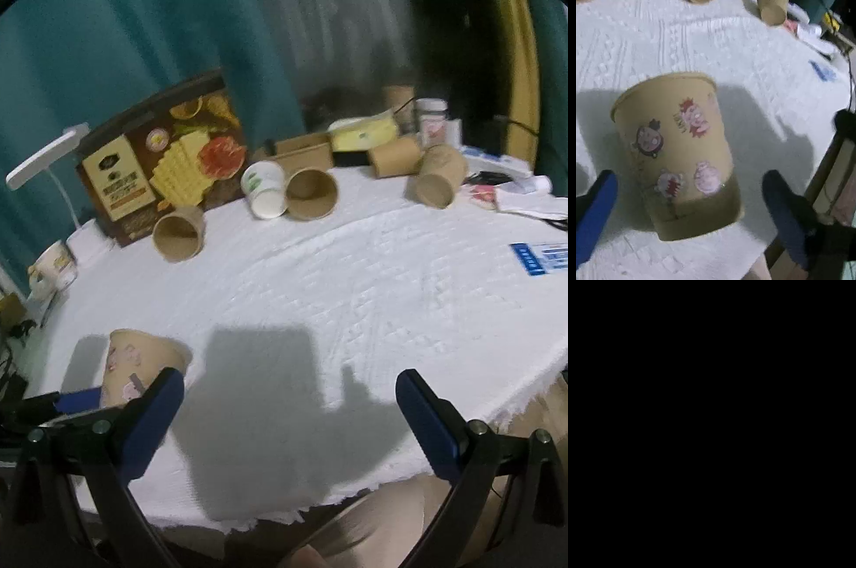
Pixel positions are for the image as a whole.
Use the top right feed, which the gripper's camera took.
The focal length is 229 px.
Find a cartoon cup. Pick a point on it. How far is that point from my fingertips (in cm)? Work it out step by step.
Where the fingertips would meet: pixel (687, 171), depth ≈ 13.1 cm
Cartoon cup: pixel (676, 152), depth ≈ 10.9 cm
Ahead = object depth − fingertip depth = 10.9 − 13.1 = -2.2 cm
Right of the fingertips ≈ -0.5 cm
Down from the fingertips ≈ -1.5 cm
Total distance = √(ahead² + right² + down²) = √((-2.2)² + (-0.5)² + (-1.5)²) = 2.7 cm
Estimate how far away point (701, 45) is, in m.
0.279
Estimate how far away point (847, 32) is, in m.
1.265
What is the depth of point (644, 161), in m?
0.113
